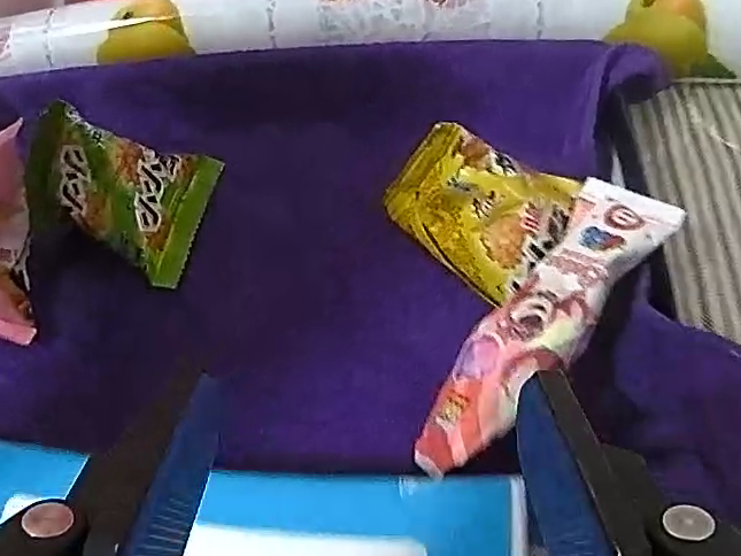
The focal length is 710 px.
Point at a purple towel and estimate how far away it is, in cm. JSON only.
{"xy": [309, 296], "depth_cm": 27.1}
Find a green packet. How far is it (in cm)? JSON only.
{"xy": [125, 187], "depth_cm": 27.1}
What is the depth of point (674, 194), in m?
0.291
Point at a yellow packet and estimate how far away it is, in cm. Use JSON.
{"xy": [481, 216], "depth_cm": 23.9}
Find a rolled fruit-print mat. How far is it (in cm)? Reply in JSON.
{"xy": [585, 21], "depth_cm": 30.4}
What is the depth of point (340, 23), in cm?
31.8
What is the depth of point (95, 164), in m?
0.269
